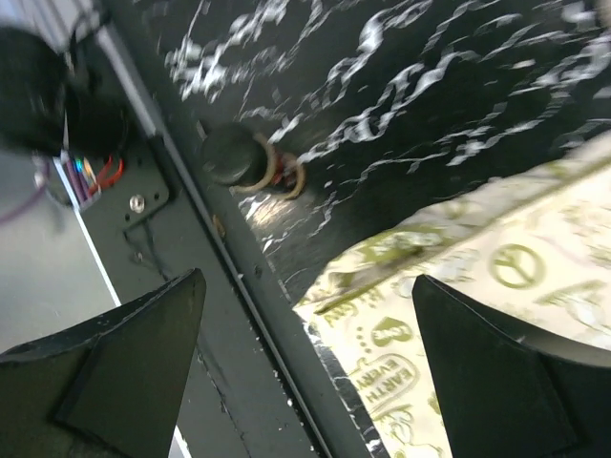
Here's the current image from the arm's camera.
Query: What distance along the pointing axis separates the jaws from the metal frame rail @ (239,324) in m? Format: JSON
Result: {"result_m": 0.077}
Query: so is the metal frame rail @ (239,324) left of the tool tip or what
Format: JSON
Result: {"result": true}
